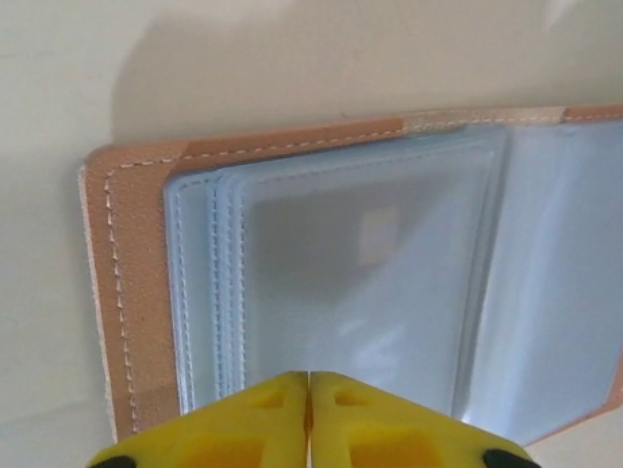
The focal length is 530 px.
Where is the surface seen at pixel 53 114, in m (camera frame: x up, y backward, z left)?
(0.017, -0.075, 0.037)

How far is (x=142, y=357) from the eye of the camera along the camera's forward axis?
3.72 inches

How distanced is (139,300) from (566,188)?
96 mm

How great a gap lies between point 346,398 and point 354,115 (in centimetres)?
5.0

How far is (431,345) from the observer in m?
0.12

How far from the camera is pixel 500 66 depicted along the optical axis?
0.11 m

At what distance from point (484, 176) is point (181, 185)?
0.202 feet

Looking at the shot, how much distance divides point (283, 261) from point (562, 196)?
0.07m

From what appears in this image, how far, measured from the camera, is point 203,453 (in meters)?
0.07

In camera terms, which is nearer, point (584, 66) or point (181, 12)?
point (181, 12)

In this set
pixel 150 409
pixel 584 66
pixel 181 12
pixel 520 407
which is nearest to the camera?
pixel 181 12

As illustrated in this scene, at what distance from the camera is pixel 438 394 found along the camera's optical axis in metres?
0.13

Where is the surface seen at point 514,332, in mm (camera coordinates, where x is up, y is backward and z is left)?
(-24, -135, -51)

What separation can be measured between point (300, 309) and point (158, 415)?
33 millimetres

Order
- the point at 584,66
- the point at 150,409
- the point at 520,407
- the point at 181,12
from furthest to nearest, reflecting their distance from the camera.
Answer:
the point at 520,407, the point at 584,66, the point at 150,409, the point at 181,12

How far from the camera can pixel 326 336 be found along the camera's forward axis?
0.10m

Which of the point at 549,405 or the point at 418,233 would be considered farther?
the point at 549,405

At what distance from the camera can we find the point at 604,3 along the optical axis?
0.12 metres

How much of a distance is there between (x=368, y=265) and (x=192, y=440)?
0.153ft

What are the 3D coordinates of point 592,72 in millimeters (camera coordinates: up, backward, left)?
(39, -126, -67)

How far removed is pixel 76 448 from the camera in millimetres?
100

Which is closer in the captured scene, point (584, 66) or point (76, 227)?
point (76, 227)

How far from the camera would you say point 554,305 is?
0.453 ft
